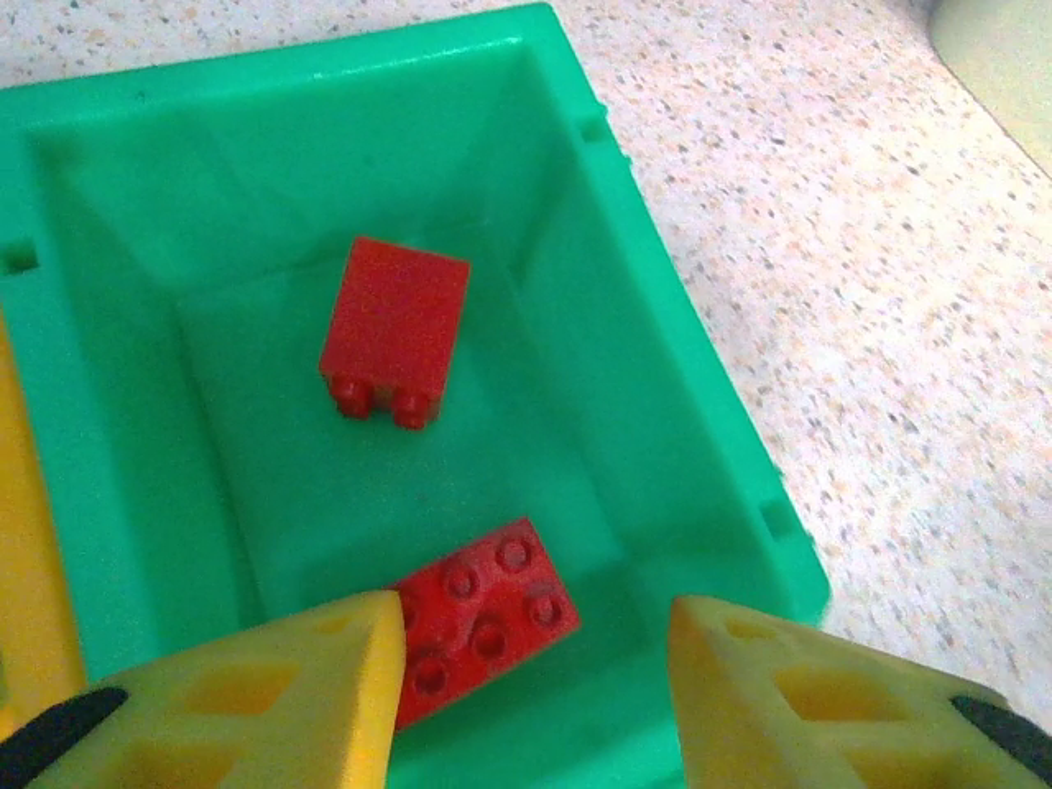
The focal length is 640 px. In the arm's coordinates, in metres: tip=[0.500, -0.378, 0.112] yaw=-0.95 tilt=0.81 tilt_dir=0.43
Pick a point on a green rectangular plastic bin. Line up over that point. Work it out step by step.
Green rectangular plastic bin: at (691, 378)
Where the gripper would land: (480, 617)
Gap right in the picture ~ 0.035 m
Gap up in the picture ~ 0.047 m
Picture right, in the arm's axes = (cos(yaw), sin(yaw)) = (cos(-0.95), sin(-0.95)) = (0.582, -0.813)
Picture up, in the arm's axes = (-sin(yaw), cos(yaw)) = (0.813, 0.582)
Move = gap right * picture right + gap up * picture up = 0.035 * (0.582, -0.813) + 0.047 * (0.813, 0.582) = (0.059, -0.001) m
New position = tip + move = (0.500, -0.378) + (0.059, -0.001) = (0.559, -0.379) m
Length of the move = sqrt(0.059**2 + (-0.001)**2) = 0.059 m
Lined up to begin with (within 0.02 m)? 0.059 >= 0.02, so no
